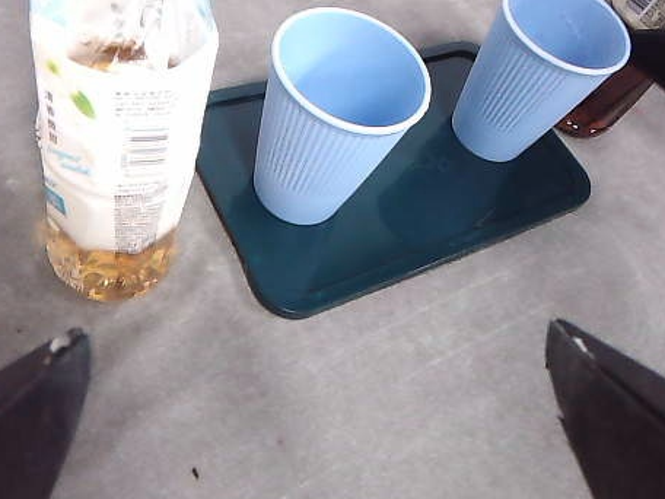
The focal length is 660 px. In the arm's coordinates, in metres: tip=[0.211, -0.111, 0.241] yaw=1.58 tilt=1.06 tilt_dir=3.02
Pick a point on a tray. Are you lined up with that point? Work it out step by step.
Tray: at (433, 204)
Where the gripper would land if lowered vertically: below the image
Error right in the image: about 0.120 m
Error up in the image: about 0.203 m
Image right, in the arm's axes = (cos(yaw), sin(yaw)) = (cos(1.58), sin(1.58)) = (-0.009, 1.000)
Image up, in the arm's axes = (-sin(yaw), cos(yaw)) = (-1.000, -0.009)
Move = error right * image right + error up * image up = 0.120 * (-0.009, 1.000) + 0.203 * (-1.000, -0.009) = (-0.204, 0.118) m
Goal = tip + move = (0.211, -0.111) + (-0.204, 0.118) = (0.007, 0.007) m
Length of the move = sqrt((-0.204)^2 + 0.118^2) = 0.236 m
Lined up (within 0.02 m)? 0.236 >= 0.02, so no
